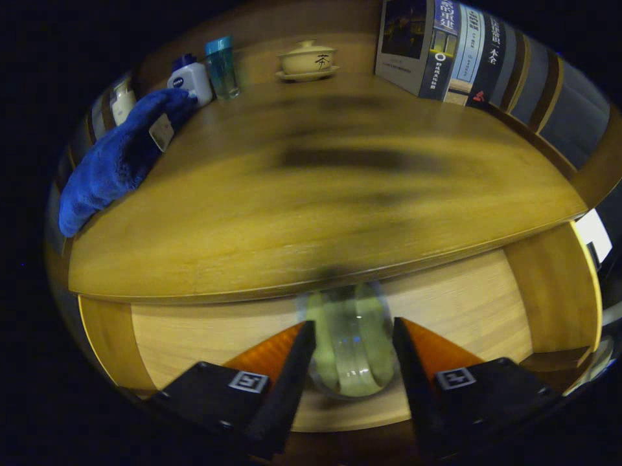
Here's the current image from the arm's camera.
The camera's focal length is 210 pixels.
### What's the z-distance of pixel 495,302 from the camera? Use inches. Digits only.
4.6

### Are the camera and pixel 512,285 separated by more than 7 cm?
Yes.

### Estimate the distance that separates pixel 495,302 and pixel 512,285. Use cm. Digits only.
3.0

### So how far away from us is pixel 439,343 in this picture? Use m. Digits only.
0.079

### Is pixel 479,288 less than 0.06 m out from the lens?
No.

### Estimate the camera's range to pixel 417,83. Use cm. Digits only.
15.6

